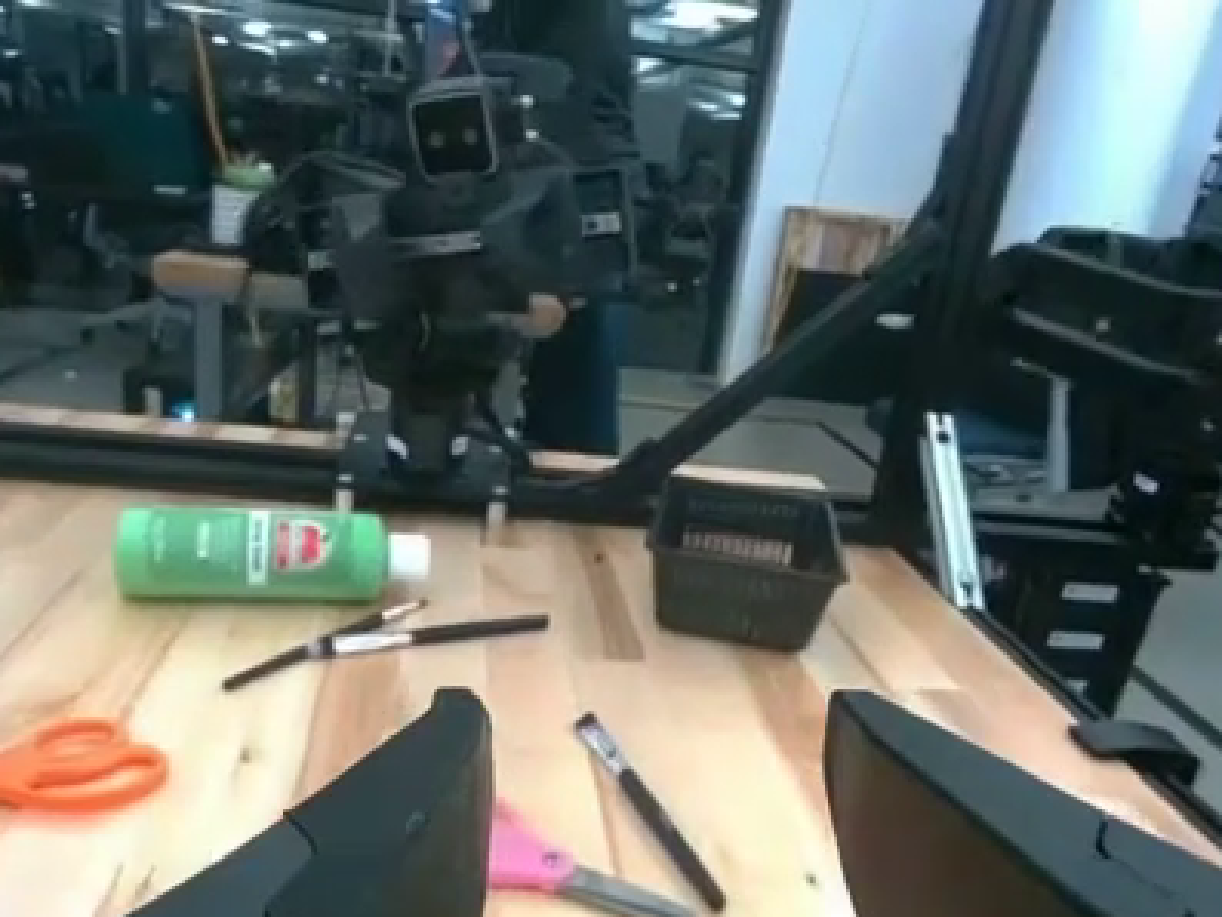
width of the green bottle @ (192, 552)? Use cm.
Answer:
~4.6 cm
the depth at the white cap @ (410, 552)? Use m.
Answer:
~0.562 m
